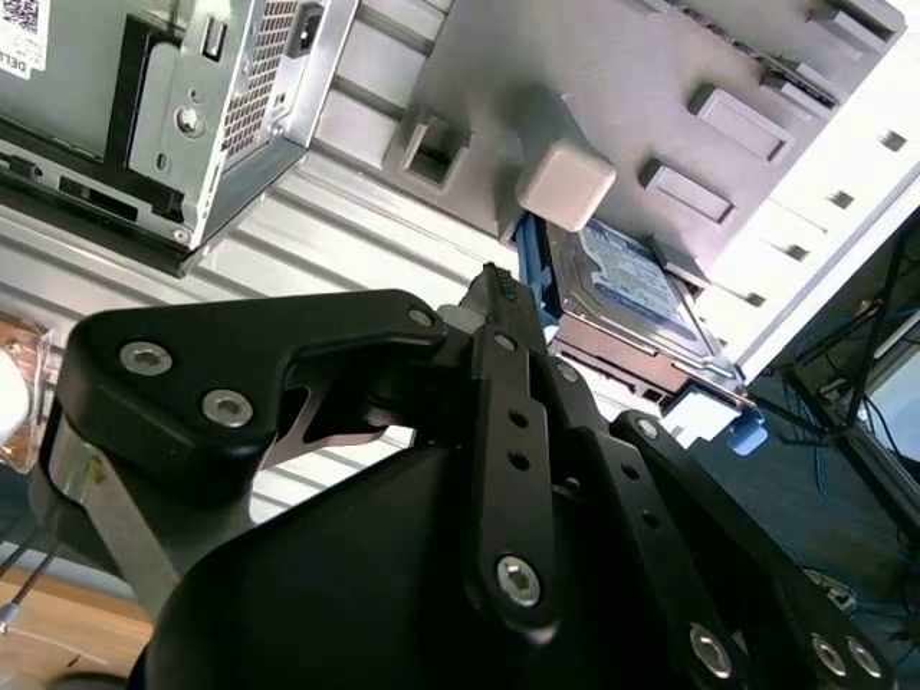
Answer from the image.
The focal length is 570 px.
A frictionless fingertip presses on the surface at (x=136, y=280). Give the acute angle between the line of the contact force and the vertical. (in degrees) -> 0°
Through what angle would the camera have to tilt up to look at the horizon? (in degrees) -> 55°
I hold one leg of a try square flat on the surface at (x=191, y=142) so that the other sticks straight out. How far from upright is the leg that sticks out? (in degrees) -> 4°
